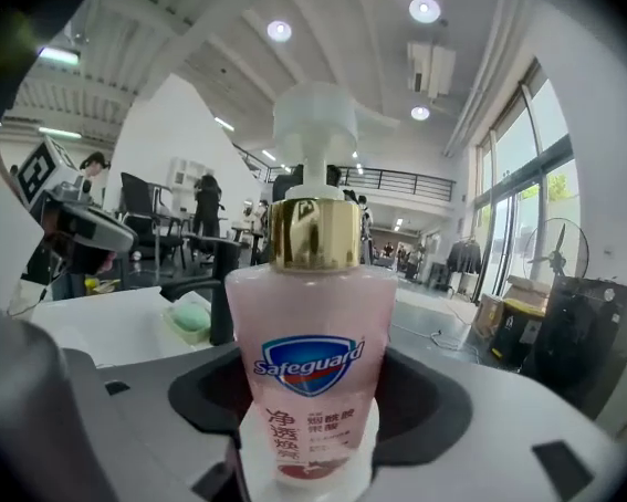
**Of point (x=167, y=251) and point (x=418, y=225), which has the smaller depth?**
point (x=167, y=251)

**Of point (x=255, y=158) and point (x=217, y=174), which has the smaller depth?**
point (x=217, y=174)

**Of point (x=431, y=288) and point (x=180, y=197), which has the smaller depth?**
point (x=180, y=197)

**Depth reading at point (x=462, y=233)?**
4.02 metres

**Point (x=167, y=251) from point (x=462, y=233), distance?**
7.14 metres

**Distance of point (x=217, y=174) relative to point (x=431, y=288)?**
7.07 metres

